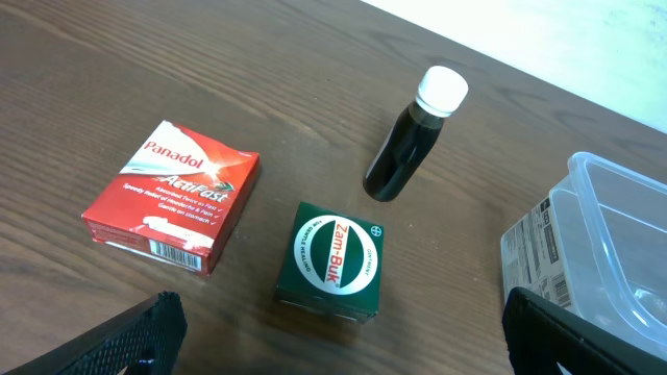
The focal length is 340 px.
1. If we only count the gripper's forward direction, how far is the white cap located at column 443, row 86 from the fingertips?
[a] 24.1 cm [b] 15.4 cm
[b]
2. How much do the fingers need to go left or right to get in line with the container located at column 585, row 248?
[a] right 15.8 cm [b] left 15.8 cm
[a]
3. Along the approach vector, what's the offset from the TCP to the container located at column 585, row 248?
[a] 10.3 cm [b] 5.5 cm
[a]
